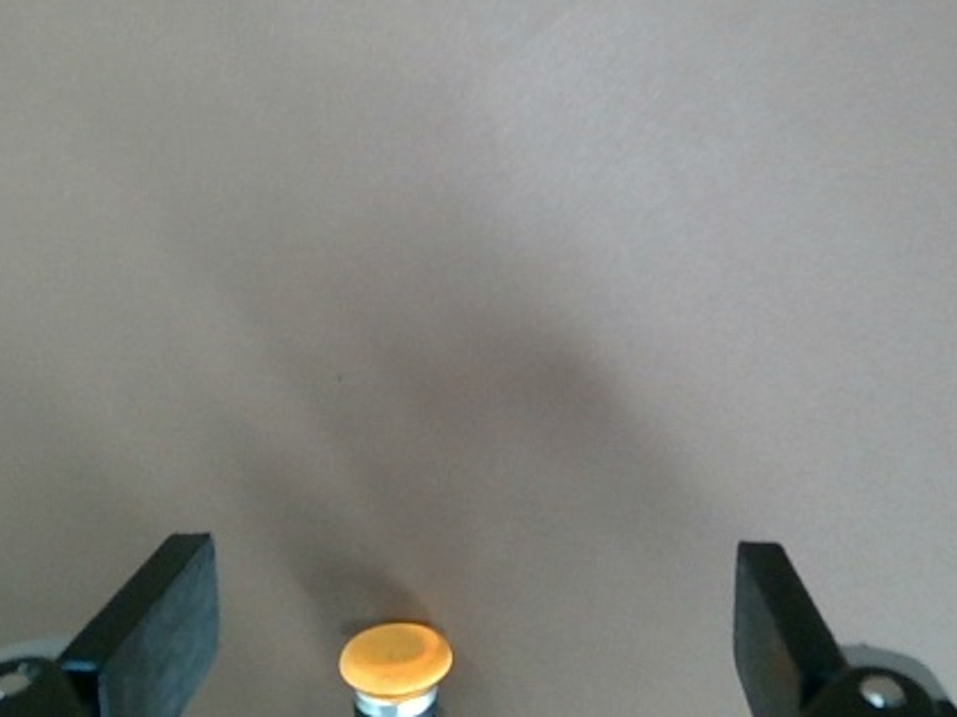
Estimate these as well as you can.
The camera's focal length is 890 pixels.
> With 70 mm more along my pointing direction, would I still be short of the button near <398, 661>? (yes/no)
Yes
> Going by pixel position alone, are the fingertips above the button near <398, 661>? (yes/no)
Yes.
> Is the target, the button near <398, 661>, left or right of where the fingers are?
Pretty sure it's left.
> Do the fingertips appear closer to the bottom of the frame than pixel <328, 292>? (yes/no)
Yes.
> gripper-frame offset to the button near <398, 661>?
It's 37 mm left, 99 mm down and 126 mm forward in the gripper's frame.
